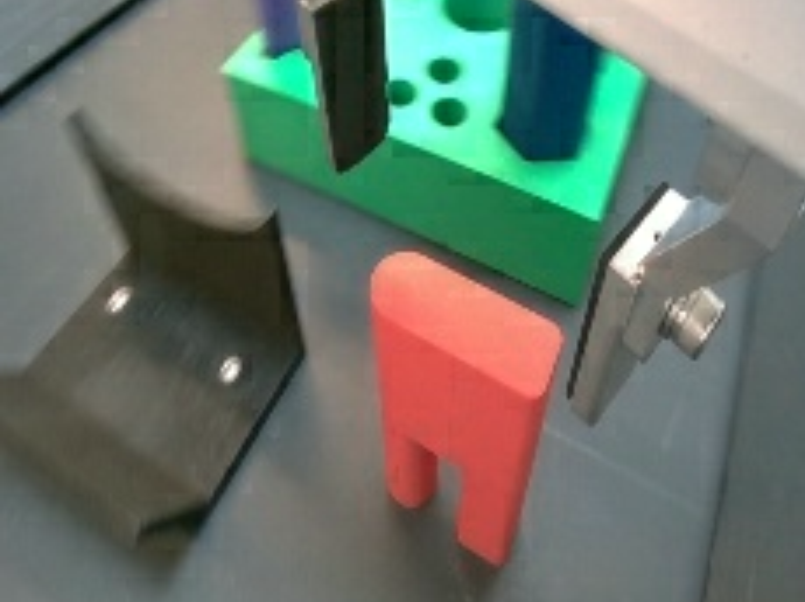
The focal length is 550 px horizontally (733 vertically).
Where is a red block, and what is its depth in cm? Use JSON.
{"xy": [463, 369], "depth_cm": 16.8}
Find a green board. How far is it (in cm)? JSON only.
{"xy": [442, 173], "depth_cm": 29.4}
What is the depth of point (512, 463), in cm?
18.5
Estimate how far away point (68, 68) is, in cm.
40.8
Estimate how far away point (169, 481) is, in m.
0.243
